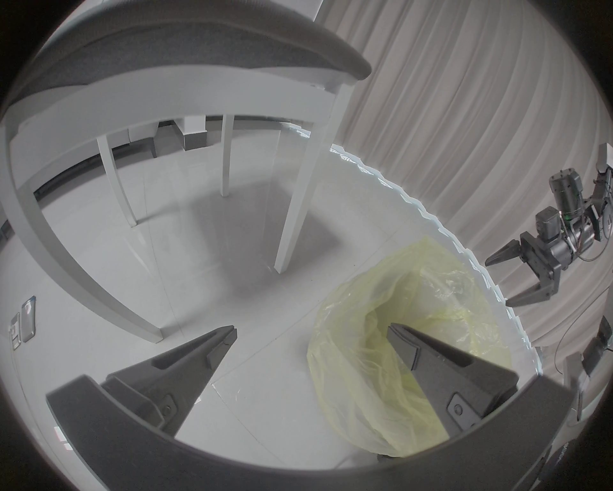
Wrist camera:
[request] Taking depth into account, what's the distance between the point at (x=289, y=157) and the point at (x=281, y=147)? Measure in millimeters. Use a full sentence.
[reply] A straight line from the point at (x=289, y=157) to the point at (x=281, y=147) would be 170 mm long.
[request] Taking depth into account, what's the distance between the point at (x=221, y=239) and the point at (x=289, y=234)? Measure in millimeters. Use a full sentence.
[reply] A straight line from the point at (x=221, y=239) to the point at (x=289, y=234) would be 237 mm long.
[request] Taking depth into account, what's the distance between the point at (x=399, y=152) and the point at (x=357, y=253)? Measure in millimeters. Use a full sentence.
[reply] A straight line from the point at (x=399, y=152) to the point at (x=357, y=253) would be 1034 mm long.
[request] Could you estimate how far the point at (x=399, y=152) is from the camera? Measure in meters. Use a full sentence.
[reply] The range from the camera to the point at (x=399, y=152) is 1.056 m.
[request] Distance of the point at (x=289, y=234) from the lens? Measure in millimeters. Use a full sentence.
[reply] The point at (x=289, y=234) sits 328 mm from the camera.
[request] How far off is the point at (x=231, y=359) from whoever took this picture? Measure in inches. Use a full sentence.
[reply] The z-distance from the camera to the point at (x=231, y=359) is 10.6 in.
